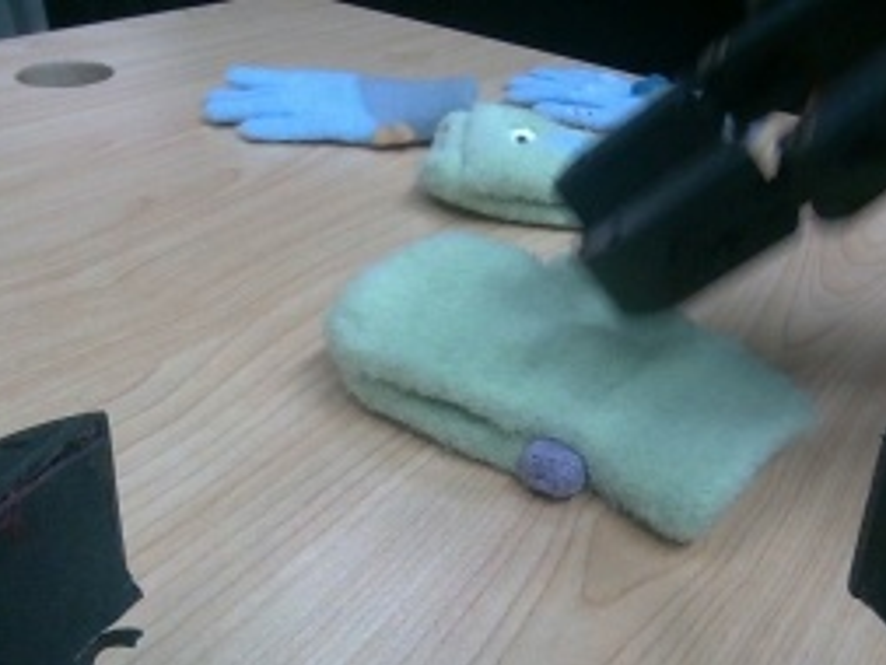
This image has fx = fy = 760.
If a grayscale depth render shows close things white and distant things black, which would be blacker, the blue glove at <583, 96> or the purple bobble at <555, 463>?
the blue glove

If paint floods the photo upward from the bottom, does the blue glove at <583, 96> stay clear of it longer than the purple bobble at <555, 463>?
yes

